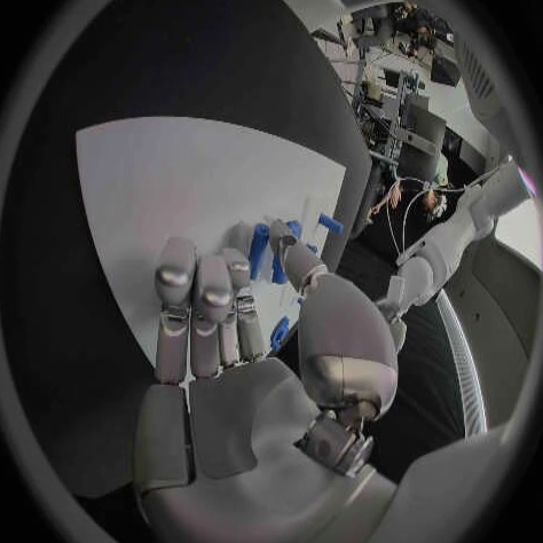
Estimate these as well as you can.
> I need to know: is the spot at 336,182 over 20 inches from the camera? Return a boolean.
False
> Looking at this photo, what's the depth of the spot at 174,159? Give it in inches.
About 2.8 inches.
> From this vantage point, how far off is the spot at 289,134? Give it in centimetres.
Roughly 13.6 centimetres.
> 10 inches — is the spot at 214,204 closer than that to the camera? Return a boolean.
True
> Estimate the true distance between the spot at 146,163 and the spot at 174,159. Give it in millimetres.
17 millimetres
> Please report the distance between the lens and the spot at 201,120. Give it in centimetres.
Close to 7.1 centimetres.
